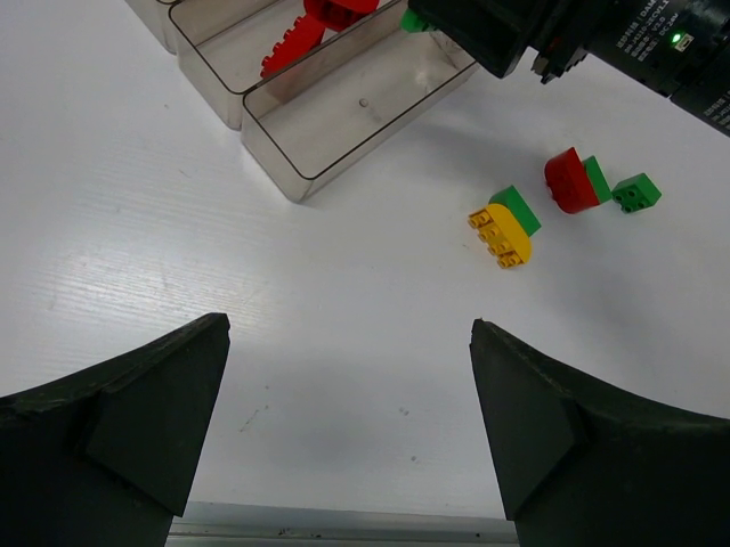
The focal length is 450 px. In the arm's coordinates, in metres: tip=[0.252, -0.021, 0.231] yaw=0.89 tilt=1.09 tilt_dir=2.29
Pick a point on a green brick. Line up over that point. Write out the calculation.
Green brick: at (591, 165)
Spot straight below the gripper: (274, 344)
Offset right in the image: about 0.296 m
Offset up in the image: about 0.177 m
Image right, in the arm's axes = (cos(yaw), sin(yaw)) = (cos(0.89), sin(0.89)) = (0.629, 0.777)
Image up, in the arm's axes = (-sin(yaw), cos(yaw)) = (-0.777, 0.629)
Move = offset right * image right + offset up * image up = 0.296 * (0.629, 0.777) + 0.177 * (-0.777, 0.629) = (0.049, 0.341) m
Target = tip + move = (0.252, -0.021) + (0.049, 0.341) = (0.301, 0.320) m
Distance to move = sqrt(0.049^2 + 0.341^2) = 0.345 m
Lined up before moving (within 0.02 m)? 0.345 >= 0.02, so no
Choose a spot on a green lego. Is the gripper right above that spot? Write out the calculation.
Green lego: at (510, 198)
Spot straight below the gripper: (274, 344)
Offset right in the image: about 0.202 m
Offset up in the image: about 0.132 m
Image right, in the arm's axes = (cos(yaw), sin(yaw)) = (cos(0.89), sin(0.89)) = (0.629, 0.777)
Image up, in the arm's axes = (-sin(yaw), cos(yaw)) = (-0.777, 0.629)
Move = offset right * image right + offset up * image up = 0.202 * (0.629, 0.777) + 0.132 * (-0.777, 0.629) = (0.024, 0.240) m
Target = tip + move = (0.252, -0.021) + (0.024, 0.240) = (0.276, 0.219) m
Distance to move = sqrt(0.024^2 + 0.240^2) = 0.241 m
Lined up (within 0.02 m)? 0.241 >= 0.02, so no
